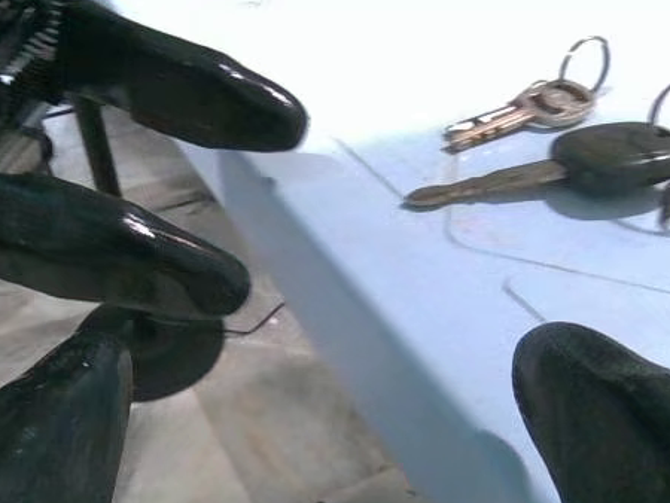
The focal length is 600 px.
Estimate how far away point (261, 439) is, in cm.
100.1
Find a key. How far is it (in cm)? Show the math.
Pixel: (560, 103)
Edge pixels: (445, 129), (593, 94)
Size in pixels = √((593 - 445)² + (129 - 94)²) = 152 px
True size ≈ 5.4 cm
Depth = focal length · true size / size in pixels = 600 · 5.4 / 152 = 21.3 cm
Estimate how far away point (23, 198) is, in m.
0.13
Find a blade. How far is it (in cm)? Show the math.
Pixel: (541, 171)
Edge pixels: (406, 202), (565, 168)
Size in pixels = √((565 - 406)² + (202 - 168)²) = 163 px
True size ≈ 4.8 cm
Depth = focal length · true size / size in pixels = 600 · 4.8 / 163 = 17.7 cm
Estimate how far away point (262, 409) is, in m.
1.05
